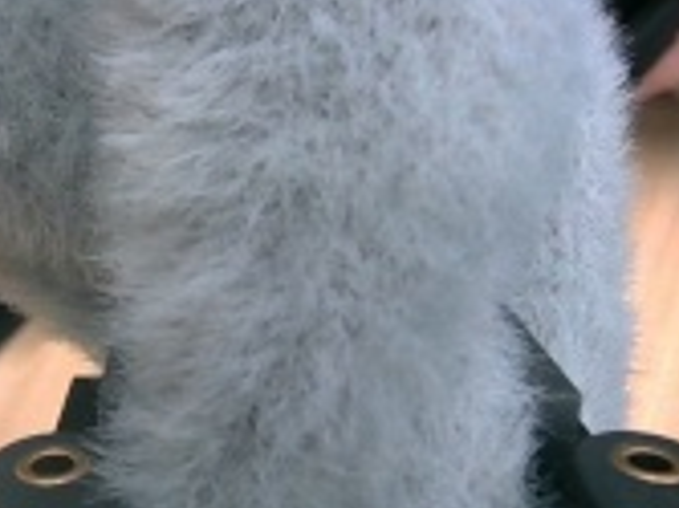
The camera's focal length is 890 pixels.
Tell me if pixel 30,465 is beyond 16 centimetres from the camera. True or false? false
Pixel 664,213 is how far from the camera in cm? 42.0 centimetres or so.
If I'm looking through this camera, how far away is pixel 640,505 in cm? Its depth is about 7.2 centimetres.
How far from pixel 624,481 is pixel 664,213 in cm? Roughly 36.6 centimetres.
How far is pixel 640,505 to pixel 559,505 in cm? roughly 1.0 centimetres
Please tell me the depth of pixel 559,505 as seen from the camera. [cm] That's 8.1 centimetres.
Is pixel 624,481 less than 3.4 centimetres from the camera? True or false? false
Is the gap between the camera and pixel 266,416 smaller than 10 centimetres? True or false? true
